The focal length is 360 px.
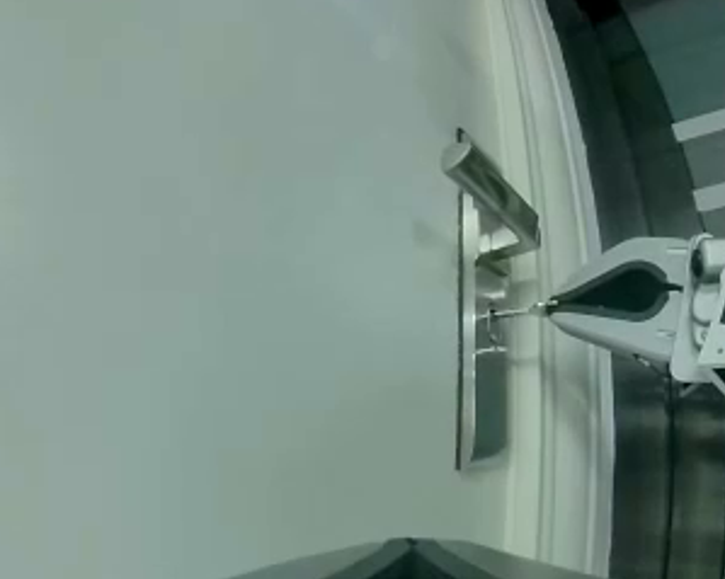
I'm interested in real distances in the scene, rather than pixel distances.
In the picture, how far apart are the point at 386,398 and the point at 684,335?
0.201m

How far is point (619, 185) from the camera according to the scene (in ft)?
1.971

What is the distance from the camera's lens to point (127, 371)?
0.149 metres

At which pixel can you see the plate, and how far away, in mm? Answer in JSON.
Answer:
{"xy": [476, 388], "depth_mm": 283}

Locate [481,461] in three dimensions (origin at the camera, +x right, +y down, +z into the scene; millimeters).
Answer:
(99, 144, 273)

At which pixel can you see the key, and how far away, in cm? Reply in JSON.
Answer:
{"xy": [507, 313], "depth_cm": 32.9}

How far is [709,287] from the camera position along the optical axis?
16.8 cm

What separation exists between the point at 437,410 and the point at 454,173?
0.171m

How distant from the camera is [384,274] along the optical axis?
0.258 m

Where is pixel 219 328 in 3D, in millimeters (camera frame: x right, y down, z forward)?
(-72, 18, 180)

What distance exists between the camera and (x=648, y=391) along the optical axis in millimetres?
493

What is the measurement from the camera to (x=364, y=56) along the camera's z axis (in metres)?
0.303

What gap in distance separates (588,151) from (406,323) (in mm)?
668

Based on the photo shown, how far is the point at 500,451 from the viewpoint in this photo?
28.8 centimetres

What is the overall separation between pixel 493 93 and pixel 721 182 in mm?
533

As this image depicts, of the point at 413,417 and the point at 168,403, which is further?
the point at 413,417

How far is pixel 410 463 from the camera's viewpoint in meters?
0.231

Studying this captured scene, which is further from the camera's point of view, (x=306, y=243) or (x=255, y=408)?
(x=306, y=243)

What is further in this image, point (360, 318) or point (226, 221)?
point (360, 318)
